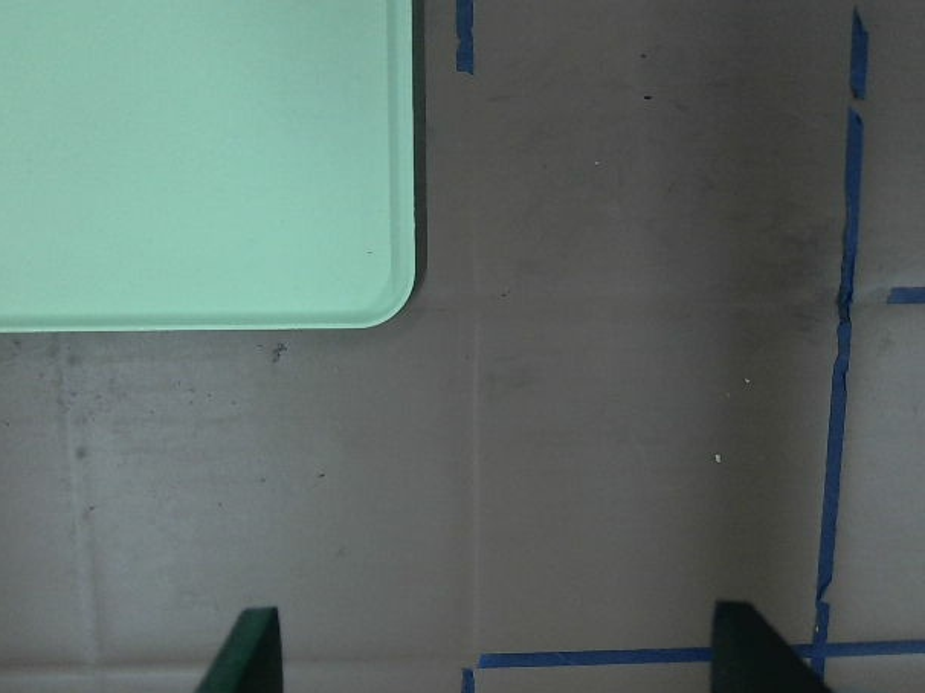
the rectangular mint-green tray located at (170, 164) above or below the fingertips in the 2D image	above
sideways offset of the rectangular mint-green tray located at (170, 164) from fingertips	left by 0.171 metres
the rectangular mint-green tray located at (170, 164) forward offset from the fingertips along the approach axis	0.274 metres
